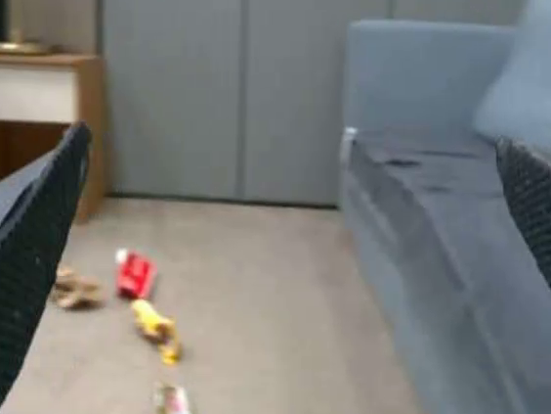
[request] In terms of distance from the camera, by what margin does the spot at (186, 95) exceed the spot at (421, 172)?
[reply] about 2.3ft
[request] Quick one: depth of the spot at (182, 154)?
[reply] about 6.1ft
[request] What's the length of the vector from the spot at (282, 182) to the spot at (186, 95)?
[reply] about 1.5ft
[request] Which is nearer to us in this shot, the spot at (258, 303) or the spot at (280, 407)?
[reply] the spot at (280, 407)
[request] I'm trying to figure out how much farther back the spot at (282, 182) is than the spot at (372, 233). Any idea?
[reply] about 2.0ft
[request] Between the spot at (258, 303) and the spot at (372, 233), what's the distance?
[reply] about 1.1ft
